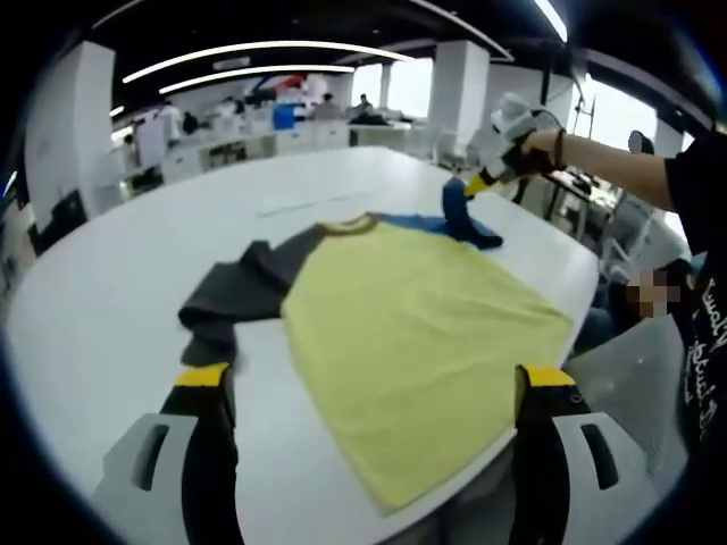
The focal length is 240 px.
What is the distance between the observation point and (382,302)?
314mm

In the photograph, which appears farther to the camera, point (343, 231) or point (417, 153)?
point (417, 153)

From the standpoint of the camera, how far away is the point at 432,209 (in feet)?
1.838

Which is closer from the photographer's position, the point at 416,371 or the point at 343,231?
the point at 416,371

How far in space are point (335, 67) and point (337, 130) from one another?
4625 millimetres

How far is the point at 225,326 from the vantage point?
0.840ft

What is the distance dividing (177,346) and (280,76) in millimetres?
6657

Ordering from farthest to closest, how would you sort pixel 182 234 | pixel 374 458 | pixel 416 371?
1. pixel 182 234
2. pixel 416 371
3. pixel 374 458

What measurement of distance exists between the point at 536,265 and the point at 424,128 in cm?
241.4

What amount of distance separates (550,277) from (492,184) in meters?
0.222

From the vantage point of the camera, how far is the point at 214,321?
26.0 centimetres

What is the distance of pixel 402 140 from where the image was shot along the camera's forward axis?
245.9 centimetres

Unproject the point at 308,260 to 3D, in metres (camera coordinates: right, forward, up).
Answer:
(-0.102, 0.374, 0.016)

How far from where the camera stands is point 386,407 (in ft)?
0.669

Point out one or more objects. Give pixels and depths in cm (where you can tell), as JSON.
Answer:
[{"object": "yellow T-shirt", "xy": [409, 328], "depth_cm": 28.1}, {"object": "white table", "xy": [126, 284]}, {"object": "blue sleeve", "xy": [460, 216], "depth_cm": 42.3}, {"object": "brown collar", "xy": [347, 226], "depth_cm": 45.7}, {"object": "person", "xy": [699, 227]}]

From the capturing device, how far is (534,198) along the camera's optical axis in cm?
158.0

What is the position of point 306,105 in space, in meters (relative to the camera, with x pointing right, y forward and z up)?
(-1.680, 4.899, 4.173)

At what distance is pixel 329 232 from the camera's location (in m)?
0.436
